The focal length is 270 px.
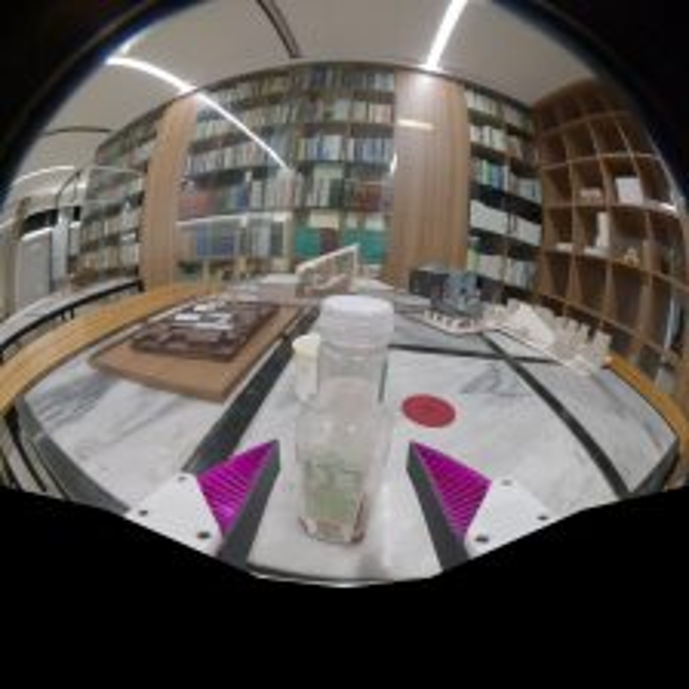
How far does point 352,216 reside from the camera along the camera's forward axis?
2.310 m

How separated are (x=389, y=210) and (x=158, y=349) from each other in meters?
2.242

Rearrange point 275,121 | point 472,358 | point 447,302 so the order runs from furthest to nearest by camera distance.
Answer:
point 275,121 → point 447,302 → point 472,358

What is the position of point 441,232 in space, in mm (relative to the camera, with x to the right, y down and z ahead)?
(881, -1020, 2201)

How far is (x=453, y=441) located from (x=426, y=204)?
234.8cm

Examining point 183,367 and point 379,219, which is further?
point 379,219

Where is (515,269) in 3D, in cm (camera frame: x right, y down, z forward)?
(175.1, -76.8, 228.4)

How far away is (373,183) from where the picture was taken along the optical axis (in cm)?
213.2

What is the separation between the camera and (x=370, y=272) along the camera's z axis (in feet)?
8.008

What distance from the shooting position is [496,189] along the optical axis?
2.030 meters

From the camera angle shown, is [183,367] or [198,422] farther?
[183,367]

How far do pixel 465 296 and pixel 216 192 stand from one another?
103.74 inches

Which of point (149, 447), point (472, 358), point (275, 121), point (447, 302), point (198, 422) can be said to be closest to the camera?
point (149, 447)

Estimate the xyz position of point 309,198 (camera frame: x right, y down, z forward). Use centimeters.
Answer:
(-33.0, -133.9, 220.9)

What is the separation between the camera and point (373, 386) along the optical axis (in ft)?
0.482

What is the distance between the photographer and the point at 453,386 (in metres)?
0.496

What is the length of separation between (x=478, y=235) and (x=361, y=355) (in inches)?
120.34

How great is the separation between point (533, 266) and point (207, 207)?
3529 millimetres

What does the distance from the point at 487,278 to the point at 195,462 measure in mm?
980

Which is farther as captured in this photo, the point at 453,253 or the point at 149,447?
the point at 453,253

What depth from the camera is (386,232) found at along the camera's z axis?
7.483 ft

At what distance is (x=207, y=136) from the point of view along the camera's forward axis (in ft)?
6.531

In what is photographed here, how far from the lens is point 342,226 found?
2331mm
